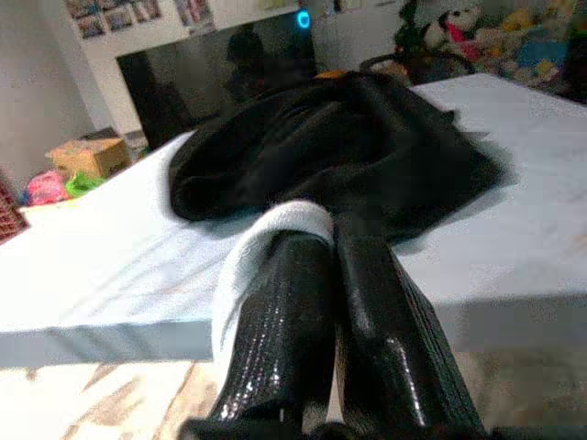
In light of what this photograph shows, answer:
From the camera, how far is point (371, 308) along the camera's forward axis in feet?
0.200

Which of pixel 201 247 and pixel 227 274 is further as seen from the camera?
pixel 201 247

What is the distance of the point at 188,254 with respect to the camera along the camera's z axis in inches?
13.51

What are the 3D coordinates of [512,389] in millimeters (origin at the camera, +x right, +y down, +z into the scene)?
(553, 433, 932)

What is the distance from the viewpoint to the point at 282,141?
13.91 inches

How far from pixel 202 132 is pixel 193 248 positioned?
0.442 ft

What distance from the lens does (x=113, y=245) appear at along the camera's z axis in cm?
39.5

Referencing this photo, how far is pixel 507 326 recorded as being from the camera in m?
0.221

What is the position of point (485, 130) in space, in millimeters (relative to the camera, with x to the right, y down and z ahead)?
(246, -110, 472)

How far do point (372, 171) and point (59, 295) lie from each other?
0.944 feet

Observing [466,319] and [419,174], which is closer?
[466,319]

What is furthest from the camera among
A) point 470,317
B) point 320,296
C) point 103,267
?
point 103,267

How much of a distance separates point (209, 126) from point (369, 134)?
17.4cm

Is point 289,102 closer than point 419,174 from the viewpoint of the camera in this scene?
No

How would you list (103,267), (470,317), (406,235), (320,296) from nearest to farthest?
(320,296) → (470,317) → (406,235) → (103,267)

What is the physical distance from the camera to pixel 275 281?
0.218 ft

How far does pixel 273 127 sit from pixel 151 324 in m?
0.222

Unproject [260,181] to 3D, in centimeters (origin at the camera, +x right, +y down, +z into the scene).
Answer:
(-3.0, -3.3, 34.7)

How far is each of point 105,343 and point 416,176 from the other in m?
0.269

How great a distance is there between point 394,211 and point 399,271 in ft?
0.735

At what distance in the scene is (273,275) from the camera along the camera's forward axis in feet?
0.226

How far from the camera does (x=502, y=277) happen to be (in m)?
0.231

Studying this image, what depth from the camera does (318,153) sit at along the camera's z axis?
0.341m
